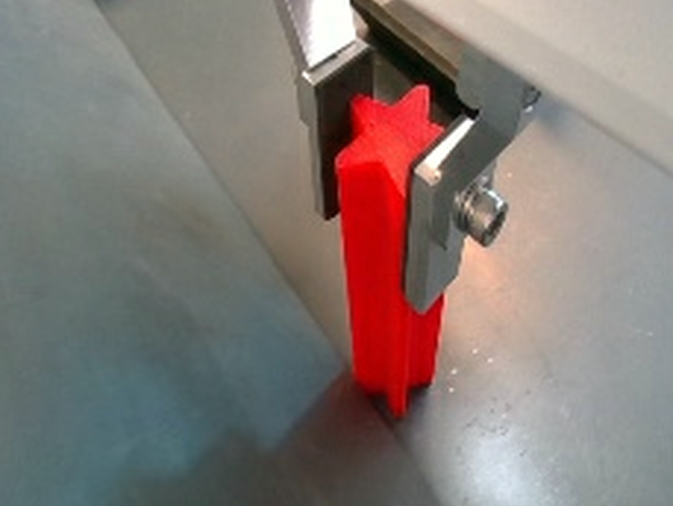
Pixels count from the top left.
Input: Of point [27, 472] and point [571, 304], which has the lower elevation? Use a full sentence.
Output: Of point [27, 472] and point [571, 304], point [571, 304] is lower.
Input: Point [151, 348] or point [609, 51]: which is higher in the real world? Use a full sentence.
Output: Of point [151, 348] and point [609, 51], point [609, 51] is higher.
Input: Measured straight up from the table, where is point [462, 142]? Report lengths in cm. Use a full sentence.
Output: Relative to the table, the height of point [462, 142] is 10.9 centimetres.
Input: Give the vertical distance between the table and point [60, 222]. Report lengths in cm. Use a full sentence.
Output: Measured up from the table, point [60, 222] is at 7.6 centimetres.
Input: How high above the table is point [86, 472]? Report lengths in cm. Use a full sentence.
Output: Measured up from the table, point [86, 472] is at 8.8 centimetres.
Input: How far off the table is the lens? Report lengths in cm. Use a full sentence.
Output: The camera is 18.5 centimetres above the table.
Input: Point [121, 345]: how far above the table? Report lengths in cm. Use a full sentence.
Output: Point [121, 345] is 7.5 centimetres above the table.
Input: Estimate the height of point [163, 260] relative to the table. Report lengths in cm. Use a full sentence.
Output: Relative to the table, the height of point [163, 260] is 5.4 centimetres.
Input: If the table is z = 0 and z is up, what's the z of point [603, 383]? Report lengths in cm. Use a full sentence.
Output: Measured up from the table, point [603, 383] is at 0.0 centimetres.
